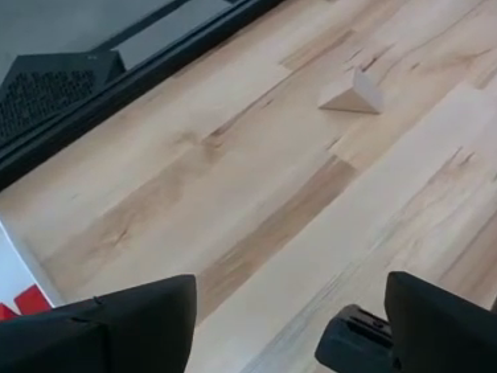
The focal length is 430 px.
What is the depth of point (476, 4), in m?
0.464
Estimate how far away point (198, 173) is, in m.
0.373
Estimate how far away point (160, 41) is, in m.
1.865
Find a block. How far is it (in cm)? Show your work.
Position in the image: (353, 94)
Opposite edges: (325, 87), (379, 91)
Apparent size = sqrt((379 - 325)^2 + (91 - 87)^2) = 54 px
Real size: about 4.9 cm
Distance = focal length * real size / apparent size = 430 * 4.9 / 54 = 39.0 cm
